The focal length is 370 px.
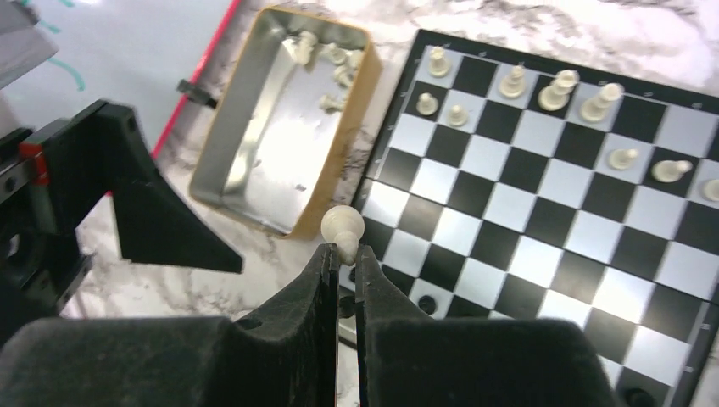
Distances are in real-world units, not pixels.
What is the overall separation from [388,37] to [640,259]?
28.2 centimetres

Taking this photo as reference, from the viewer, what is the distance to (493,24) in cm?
32.8

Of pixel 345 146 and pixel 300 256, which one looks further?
pixel 300 256

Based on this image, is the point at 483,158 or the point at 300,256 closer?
the point at 483,158

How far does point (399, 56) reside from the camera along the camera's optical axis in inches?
13.68

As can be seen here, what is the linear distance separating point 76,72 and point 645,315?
0.51 meters

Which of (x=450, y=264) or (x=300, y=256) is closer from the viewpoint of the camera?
(x=450, y=264)

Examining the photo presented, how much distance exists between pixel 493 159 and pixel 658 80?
0.14 m

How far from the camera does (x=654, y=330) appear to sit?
0.850ft

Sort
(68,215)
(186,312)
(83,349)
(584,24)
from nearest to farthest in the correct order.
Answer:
(83,349), (68,215), (584,24), (186,312)

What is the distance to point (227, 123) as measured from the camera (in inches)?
13.89

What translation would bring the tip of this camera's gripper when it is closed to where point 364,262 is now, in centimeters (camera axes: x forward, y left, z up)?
(-3.1, -0.6, 0.1)

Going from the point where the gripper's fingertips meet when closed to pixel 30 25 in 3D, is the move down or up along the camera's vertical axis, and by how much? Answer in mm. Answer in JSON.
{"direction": "up", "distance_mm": 79}

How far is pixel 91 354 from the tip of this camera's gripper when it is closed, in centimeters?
11.9

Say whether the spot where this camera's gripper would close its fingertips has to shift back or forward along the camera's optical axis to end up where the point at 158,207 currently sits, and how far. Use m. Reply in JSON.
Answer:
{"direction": "forward", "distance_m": 0.065}

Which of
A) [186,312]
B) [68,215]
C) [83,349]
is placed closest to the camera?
[83,349]

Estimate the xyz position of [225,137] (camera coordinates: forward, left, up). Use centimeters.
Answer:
(35.9, 13.2, 6.6)

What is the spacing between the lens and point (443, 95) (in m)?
0.32

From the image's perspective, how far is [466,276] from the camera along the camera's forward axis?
0.29m

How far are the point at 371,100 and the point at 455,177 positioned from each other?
0.365 ft

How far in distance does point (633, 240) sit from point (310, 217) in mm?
250

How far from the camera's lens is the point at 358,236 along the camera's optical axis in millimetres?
165

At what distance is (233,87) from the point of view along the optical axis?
0.34 metres

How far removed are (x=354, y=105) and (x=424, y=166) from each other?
79 millimetres

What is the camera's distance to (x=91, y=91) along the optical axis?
0.34 metres

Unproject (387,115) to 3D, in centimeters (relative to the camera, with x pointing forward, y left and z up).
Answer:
(32.8, -2.4, 8.0)

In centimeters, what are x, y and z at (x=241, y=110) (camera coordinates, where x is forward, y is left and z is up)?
(36.3, 11.9, 9.4)
